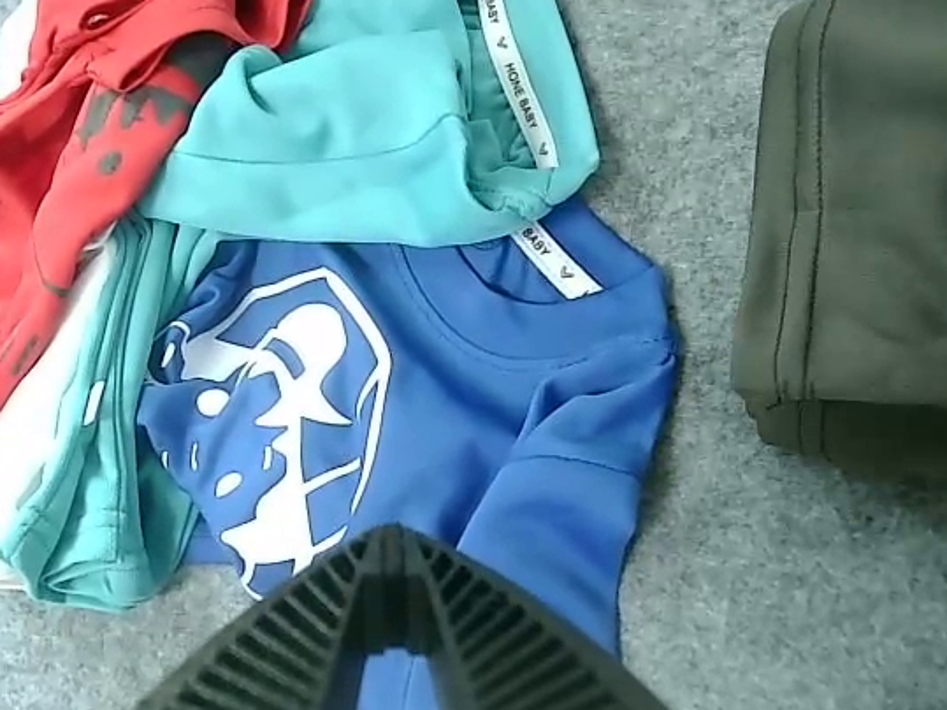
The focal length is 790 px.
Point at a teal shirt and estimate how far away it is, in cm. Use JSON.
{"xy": [385, 134], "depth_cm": 26.7}
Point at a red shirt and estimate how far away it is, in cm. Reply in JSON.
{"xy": [60, 155], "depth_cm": 31.2}
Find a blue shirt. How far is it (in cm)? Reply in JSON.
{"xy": [341, 389], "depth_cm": 28.3}
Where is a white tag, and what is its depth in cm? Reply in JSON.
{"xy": [510, 67], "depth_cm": 29.2}
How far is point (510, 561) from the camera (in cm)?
23.9
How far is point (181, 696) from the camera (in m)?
0.091
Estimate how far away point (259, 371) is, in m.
0.294
